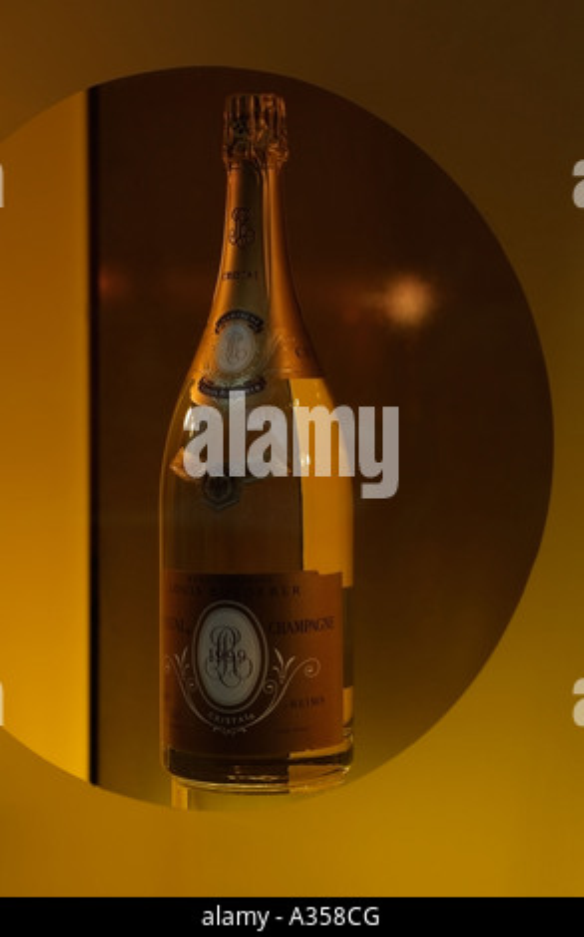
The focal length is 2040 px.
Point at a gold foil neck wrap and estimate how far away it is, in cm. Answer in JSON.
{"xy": [254, 128], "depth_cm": 112.5}
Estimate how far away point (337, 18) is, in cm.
100.0
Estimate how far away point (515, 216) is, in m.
0.994
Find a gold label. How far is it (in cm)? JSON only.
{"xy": [252, 662], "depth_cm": 106.4}
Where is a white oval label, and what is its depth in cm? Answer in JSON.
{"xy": [230, 656], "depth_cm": 106.7}
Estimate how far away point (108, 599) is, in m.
1.151
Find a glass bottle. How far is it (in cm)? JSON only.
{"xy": [256, 513], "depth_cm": 117.9}
